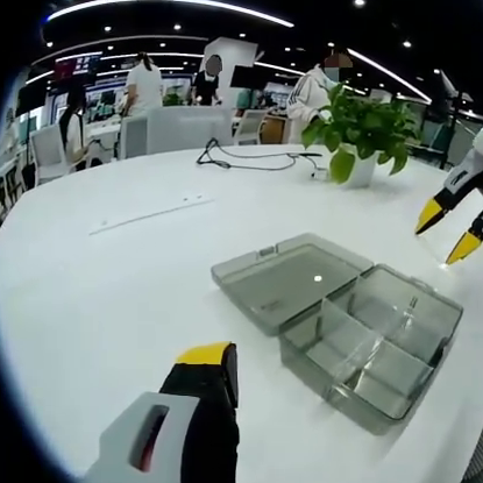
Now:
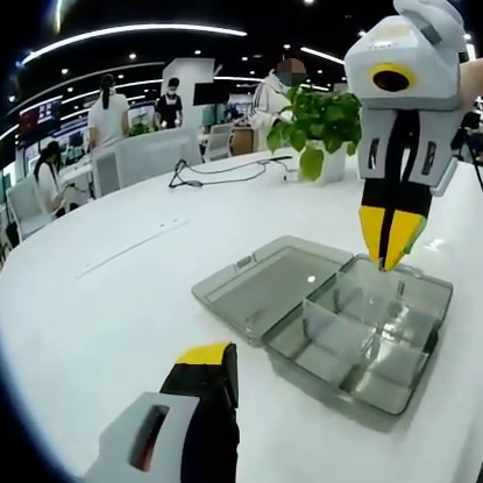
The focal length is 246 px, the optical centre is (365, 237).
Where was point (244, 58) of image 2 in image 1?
[287, 49]
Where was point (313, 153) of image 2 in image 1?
[345, 156]
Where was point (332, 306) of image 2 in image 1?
[346, 309]
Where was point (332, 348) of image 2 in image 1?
[340, 348]
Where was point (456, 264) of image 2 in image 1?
[468, 288]
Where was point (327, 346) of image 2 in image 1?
[336, 345]
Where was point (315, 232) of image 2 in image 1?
[338, 234]
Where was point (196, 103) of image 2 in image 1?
[233, 84]
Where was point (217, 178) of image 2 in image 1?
[245, 163]
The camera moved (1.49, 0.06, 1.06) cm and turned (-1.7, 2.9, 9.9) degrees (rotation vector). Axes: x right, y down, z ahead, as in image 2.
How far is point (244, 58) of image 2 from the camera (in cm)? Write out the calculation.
In image 1: (287, 49)
Lens distortion: too large to triangulate
Depth ≈ 377.2 cm
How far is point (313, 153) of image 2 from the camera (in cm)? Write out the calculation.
In image 1: (345, 156)
Lens distortion: too large to triangulate
Depth ≈ 61.6 cm
